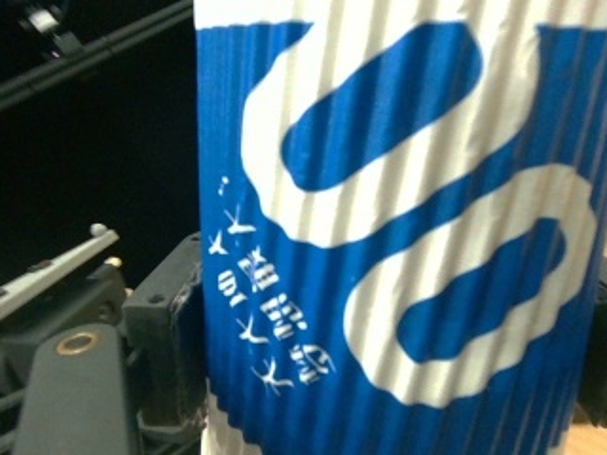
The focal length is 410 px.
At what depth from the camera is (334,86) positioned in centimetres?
4.6

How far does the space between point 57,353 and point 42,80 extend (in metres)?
1.05

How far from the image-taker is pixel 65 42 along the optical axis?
93.3cm

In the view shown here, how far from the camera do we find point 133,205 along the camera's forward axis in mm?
1062

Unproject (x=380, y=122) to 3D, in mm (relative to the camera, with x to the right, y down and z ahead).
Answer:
(9, -12, 46)

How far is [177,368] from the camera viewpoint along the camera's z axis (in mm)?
71

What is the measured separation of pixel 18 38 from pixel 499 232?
116.2cm

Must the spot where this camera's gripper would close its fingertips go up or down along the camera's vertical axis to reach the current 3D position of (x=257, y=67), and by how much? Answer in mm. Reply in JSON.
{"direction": "up", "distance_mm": 25}

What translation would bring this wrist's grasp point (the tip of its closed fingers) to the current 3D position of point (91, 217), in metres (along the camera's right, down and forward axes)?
(-0.518, -0.031, 0.912)

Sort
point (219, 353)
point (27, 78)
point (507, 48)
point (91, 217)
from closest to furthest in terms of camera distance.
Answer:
point (507, 48) → point (219, 353) → point (27, 78) → point (91, 217)

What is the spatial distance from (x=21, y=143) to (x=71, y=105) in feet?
0.43

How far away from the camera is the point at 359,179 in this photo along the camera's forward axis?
0.05m

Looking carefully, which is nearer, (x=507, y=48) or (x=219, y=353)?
(x=507, y=48)

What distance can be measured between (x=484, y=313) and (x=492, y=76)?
0.03m

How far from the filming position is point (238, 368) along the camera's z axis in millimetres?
62

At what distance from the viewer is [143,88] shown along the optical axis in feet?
3.41

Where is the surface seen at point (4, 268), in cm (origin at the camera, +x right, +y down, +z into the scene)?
(-64.6, 8.9, 95.0)

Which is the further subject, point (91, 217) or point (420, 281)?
point (91, 217)

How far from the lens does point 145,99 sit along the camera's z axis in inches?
41.20

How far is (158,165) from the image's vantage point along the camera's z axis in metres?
1.08

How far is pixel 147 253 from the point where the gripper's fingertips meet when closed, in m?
1.06

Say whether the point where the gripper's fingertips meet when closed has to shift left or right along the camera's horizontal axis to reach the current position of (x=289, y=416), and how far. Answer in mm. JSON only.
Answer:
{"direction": "left", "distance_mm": 21}

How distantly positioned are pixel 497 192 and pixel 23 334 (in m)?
0.18

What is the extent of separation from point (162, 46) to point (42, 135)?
344 mm

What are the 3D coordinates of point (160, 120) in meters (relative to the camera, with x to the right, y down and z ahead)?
(-0.356, -0.269, 1.067)

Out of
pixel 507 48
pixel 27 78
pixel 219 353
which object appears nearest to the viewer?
pixel 507 48

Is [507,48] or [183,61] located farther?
[183,61]
